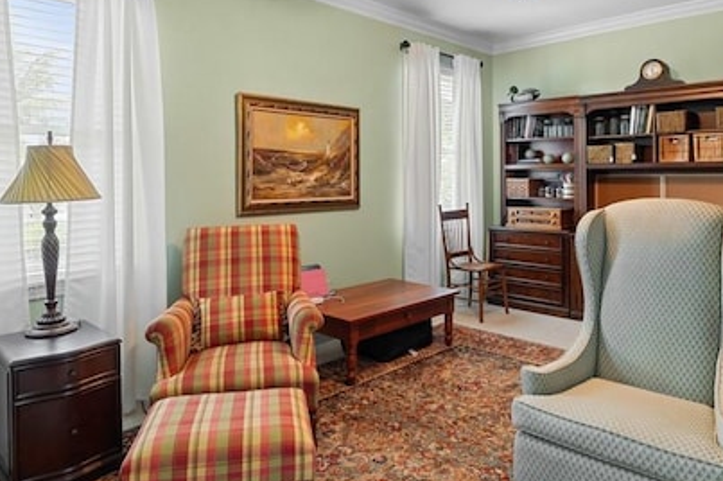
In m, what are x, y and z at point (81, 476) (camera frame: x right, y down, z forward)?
(-1.15, 0.96, 2.37)

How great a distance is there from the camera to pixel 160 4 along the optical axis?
3.02 meters

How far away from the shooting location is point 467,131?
514 centimetres

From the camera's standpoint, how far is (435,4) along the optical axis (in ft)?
13.8

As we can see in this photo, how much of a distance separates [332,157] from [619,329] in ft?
8.00

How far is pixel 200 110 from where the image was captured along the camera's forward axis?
10.7 ft

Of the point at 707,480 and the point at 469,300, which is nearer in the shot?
the point at 707,480

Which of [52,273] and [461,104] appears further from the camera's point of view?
[461,104]

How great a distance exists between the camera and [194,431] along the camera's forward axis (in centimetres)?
194

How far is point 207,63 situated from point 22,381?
198cm

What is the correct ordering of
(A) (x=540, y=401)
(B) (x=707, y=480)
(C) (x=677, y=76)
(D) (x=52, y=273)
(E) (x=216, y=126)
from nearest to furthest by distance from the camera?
(B) (x=707, y=480) < (A) (x=540, y=401) < (D) (x=52, y=273) < (E) (x=216, y=126) < (C) (x=677, y=76)

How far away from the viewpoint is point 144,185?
9.72 feet

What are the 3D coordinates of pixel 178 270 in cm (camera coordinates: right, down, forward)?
(-108, 16, 327)

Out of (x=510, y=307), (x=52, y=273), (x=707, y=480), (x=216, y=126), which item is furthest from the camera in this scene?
(x=510, y=307)

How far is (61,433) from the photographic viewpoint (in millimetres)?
2333

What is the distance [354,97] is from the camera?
163 inches

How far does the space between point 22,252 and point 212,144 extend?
1193mm

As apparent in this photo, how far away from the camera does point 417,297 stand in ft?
12.5

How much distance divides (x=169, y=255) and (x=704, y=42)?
437 cm

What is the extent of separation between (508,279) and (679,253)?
3.27 meters

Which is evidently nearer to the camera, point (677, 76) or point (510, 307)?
point (677, 76)

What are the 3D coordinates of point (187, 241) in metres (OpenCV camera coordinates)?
(-0.98, -0.01, 3.09)

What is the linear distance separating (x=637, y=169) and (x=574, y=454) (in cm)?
357
